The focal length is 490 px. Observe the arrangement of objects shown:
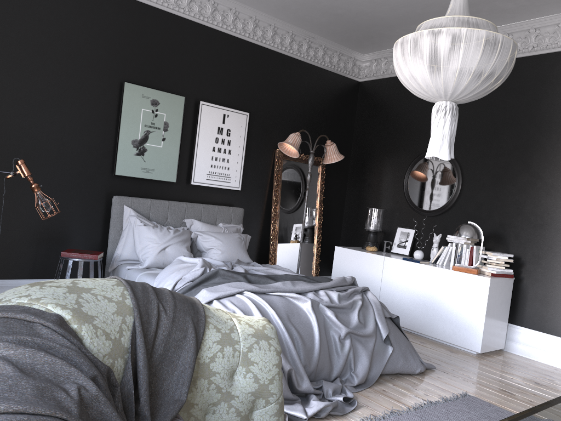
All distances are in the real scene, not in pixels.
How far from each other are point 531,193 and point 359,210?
265 centimetres

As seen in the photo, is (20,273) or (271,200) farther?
(271,200)

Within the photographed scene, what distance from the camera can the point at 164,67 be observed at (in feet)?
19.0

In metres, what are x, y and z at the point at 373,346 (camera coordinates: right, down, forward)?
(0.80, 1.09, 4.20)

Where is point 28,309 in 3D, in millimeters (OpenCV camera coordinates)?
(-636, 226, 1224)

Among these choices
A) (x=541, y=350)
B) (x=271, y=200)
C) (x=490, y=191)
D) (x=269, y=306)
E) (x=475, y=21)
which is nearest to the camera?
(x=475, y=21)

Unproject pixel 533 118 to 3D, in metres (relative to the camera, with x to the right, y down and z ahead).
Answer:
(2.99, -1.20, 5.72)

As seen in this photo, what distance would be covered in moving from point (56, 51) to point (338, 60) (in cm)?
412

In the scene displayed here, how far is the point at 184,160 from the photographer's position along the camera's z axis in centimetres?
610

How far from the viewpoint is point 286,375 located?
3481 mm

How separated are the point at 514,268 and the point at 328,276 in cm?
295

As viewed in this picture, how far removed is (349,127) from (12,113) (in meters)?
4.87

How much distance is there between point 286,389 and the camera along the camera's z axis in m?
3.41

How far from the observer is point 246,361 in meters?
1.87

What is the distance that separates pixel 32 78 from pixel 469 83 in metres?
4.21

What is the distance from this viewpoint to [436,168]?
21.9 feet

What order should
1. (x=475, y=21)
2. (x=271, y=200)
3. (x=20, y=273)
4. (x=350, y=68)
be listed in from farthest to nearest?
(x=350, y=68), (x=271, y=200), (x=20, y=273), (x=475, y=21)

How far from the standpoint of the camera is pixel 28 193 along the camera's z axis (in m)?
5.03

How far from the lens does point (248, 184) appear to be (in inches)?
266

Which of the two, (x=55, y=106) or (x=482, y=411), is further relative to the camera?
(x=55, y=106)

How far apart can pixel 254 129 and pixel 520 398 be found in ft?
14.7

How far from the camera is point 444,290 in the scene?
5750 millimetres

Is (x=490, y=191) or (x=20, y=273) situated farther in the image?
(x=490, y=191)
